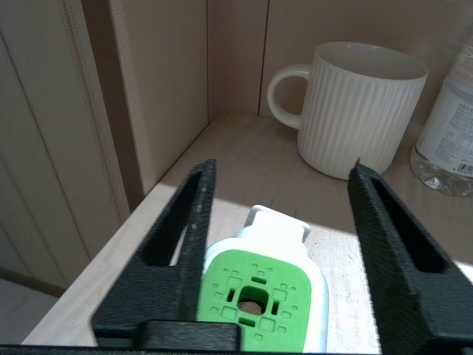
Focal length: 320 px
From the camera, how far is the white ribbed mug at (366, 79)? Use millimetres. 238 millimetres.
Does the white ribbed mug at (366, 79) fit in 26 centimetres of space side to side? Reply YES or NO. YES.
